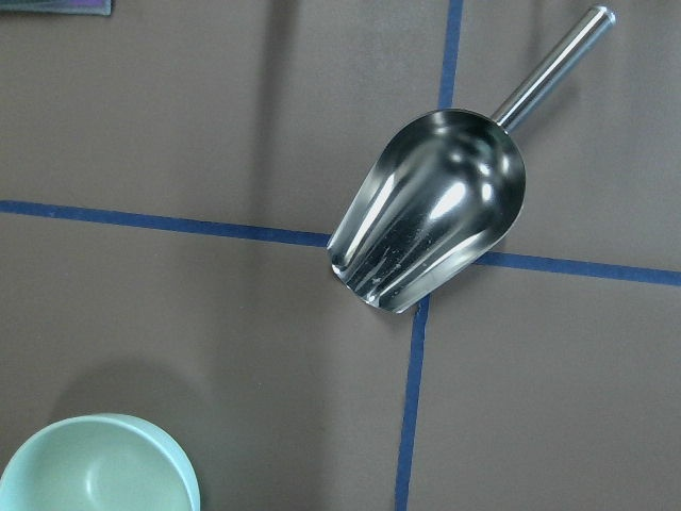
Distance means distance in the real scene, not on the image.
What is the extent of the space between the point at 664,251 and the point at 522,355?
124mm

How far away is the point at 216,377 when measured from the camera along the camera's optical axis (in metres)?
0.371

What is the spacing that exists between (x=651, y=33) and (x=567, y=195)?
0.430 feet

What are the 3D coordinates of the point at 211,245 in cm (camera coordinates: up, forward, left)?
(0.6, 37.2, 9.9)

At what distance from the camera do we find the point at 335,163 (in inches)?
14.44

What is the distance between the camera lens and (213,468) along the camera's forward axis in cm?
37.1

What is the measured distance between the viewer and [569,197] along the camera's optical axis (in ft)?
1.161

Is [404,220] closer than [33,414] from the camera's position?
Yes

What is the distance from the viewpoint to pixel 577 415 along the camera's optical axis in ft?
1.155

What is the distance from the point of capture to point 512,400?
1.165ft

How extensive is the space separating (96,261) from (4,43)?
7.44 inches

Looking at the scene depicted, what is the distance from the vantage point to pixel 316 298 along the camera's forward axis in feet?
1.202

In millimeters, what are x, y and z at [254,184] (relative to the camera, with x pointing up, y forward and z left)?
(52, 370, 66)

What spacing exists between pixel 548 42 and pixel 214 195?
0.886 feet

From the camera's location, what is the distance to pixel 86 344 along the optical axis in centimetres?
37.8

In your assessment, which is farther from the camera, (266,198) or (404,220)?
(266,198)

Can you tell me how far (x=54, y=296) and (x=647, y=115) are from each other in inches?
18.14

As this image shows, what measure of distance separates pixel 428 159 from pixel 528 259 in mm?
104

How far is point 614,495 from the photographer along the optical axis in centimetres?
35.0

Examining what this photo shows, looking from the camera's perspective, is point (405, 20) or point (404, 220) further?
point (405, 20)

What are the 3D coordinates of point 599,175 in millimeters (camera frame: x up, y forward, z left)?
(57, 353, -185)
